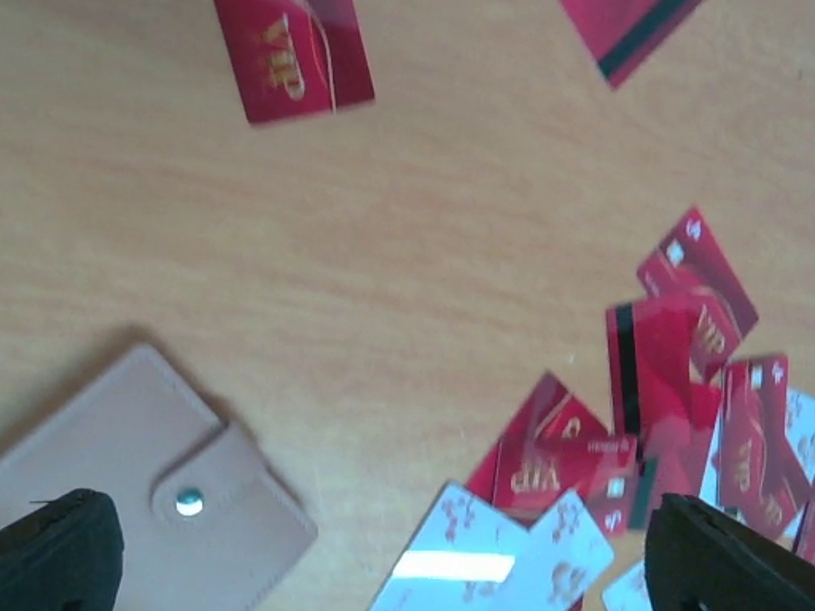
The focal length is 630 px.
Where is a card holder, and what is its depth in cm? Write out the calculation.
Position in the image: (215, 532)
Endpoints: (48, 419), (255, 605)
Size in the image = sqrt((255 - 48)**2 + (605 - 419)**2) = 278 px
True size ~ 10.3 cm
Depth = focal length * true size / size in the image = 630 * 10.3 / 278 = 23.3 cm
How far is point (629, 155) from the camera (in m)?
0.306
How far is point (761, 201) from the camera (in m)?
0.346
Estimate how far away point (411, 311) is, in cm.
26.8
